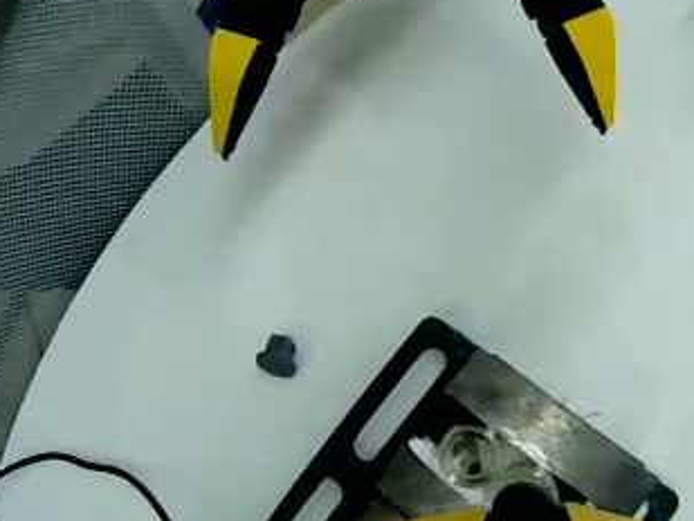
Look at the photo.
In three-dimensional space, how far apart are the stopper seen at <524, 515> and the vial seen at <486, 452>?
About 30 millimeters
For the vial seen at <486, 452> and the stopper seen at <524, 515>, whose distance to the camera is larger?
The vial
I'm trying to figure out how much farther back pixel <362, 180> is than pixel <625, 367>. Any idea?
About 62 millimeters
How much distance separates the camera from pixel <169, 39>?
About 259 millimeters
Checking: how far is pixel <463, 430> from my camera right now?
About 143 millimeters
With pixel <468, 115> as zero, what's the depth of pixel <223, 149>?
About -48 millimeters
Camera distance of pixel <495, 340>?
About 191 millimeters
